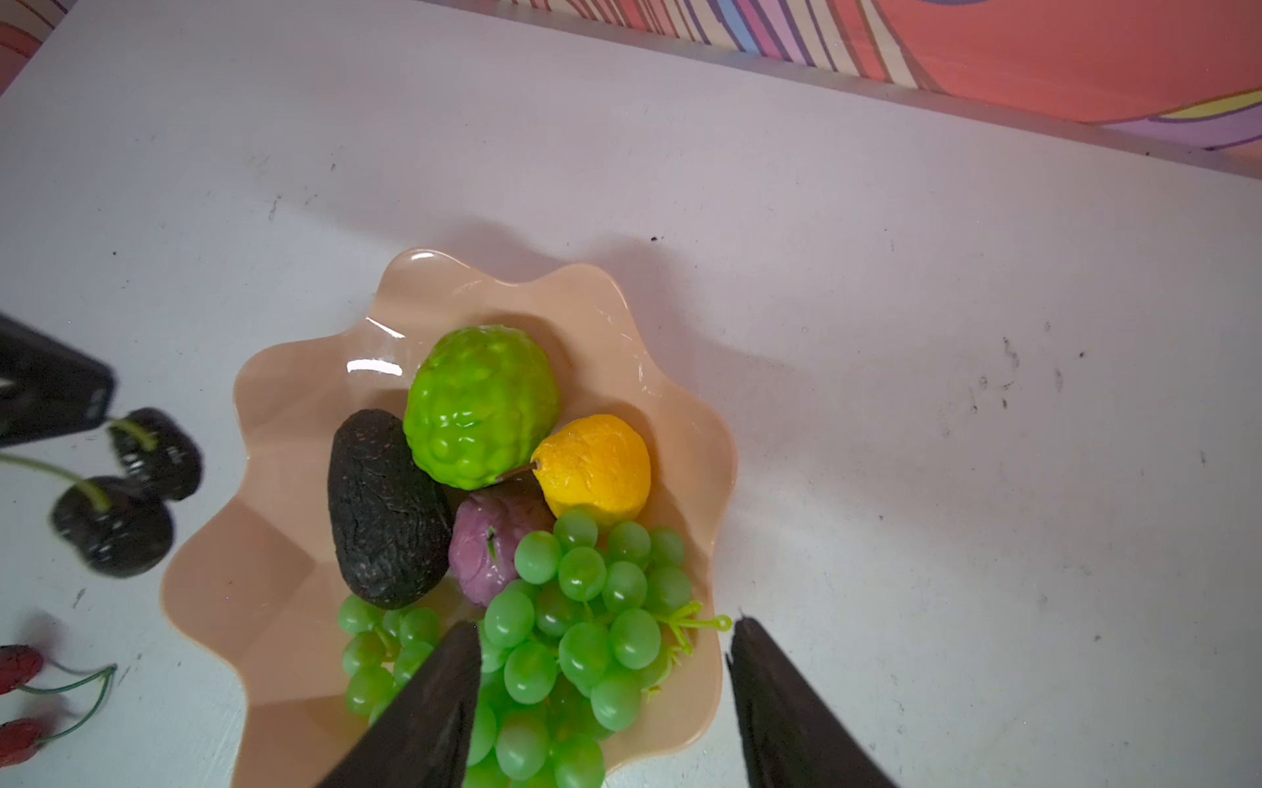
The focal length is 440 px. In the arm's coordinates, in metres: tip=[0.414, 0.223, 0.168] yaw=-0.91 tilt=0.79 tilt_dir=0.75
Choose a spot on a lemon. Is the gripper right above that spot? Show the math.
Lemon: at (593, 471)
Spot straight below the gripper: (620, 601)
Error right in the picture ≈ -0.012 m
Error up in the picture ≈ 0.047 m
Picture right, in the arm's axes = (cos(yaw), sin(yaw)) = (cos(-0.91), sin(-0.91)) = (0.614, -0.790)
Picture up, in the arm's axes = (-sin(yaw), cos(yaw)) = (0.790, 0.614)
Move = error right * picture right + error up * picture up = -0.012 * (0.614, -0.790) + 0.047 * (0.790, 0.614) = (0.030, 0.038) m
Goal = tip + move = (0.414, 0.223) + (0.030, 0.038) = (0.444, 0.261) m
Distance to move = sqrt(0.030^2 + 0.038^2) = 0.048 m
Lined up (within 0.02 m)? 0.048 >= 0.02, so no
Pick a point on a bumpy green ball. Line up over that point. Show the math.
Bumpy green ball: at (484, 398)
Spot straight below the gripper: (620, 601)
Error right in the picture ≈ -0.057 m
Error up in the picture ≈ 0.075 m
Picture right, in the arm's axes = (cos(yaw), sin(yaw)) = (cos(-0.91), sin(-0.91)) = (0.614, -0.790)
Picture up, in the arm's axes = (-sin(yaw), cos(yaw)) = (0.790, 0.614)
Move = error right * picture right + error up * picture up = -0.057 * (0.614, -0.790) + 0.075 * (0.790, 0.614) = (0.024, 0.091) m
Goal = tip + move = (0.414, 0.223) + (0.024, 0.091) = (0.438, 0.314) m
Distance to move = sqrt(0.024^2 + 0.091^2) = 0.094 m
Already lined up (within 0.02 m)? 0.094 >= 0.02, so no
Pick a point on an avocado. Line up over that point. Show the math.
Avocado: at (388, 504)
Spot straight below the gripper: (620, 601)
Error right in the picture ≈ -0.106 m
Error up in the picture ≈ 0.036 m
Picture right, in the arm's axes = (cos(yaw), sin(yaw)) = (cos(-0.91), sin(-0.91)) = (0.614, -0.790)
Picture up, in the arm's axes = (-sin(yaw), cos(yaw)) = (0.790, 0.614)
Move = error right * picture right + error up * picture up = -0.106 * (0.614, -0.790) + 0.036 * (0.790, 0.614) = (-0.037, 0.106) m
Goal = tip + move = (0.414, 0.223) + (-0.037, 0.106) = (0.377, 0.329) m
Distance to move = sqrt((-0.037)^2 + 0.106^2) = 0.112 m
Already lined up (within 0.02 m)? 0.112 >= 0.02, so no
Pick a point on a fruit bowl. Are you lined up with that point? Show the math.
Fruit bowl: at (252, 584)
Spot straight below the gripper: (620, 601)
Error right in the picture ≈ -0.176 m
Error up in the picture ≈ 0.003 m
Picture right, in the arm's axes = (cos(yaw), sin(yaw)) = (cos(-0.91), sin(-0.91)) = (0.614, -0.790)
Picture up, in the arm's axes = (-sin(yaw), cos(yaw)) = (0.790, 0.614)
Move = error right * picture right + error up * picture up = -0.176 * (0.614, -0.790) + 0.003 * (0.790, 0.614) = (-0.106, 0.141) m
Goal = tip + move = (0.414, 0.223) + (-0.106, 0.141) = (0.308, 0.364) m
Distance to move = sqrt((-0.106)^2 + 0.141^2) = 0.176 m
Lined up (within 0.02 m)? 0.176 >= 0.02, so no
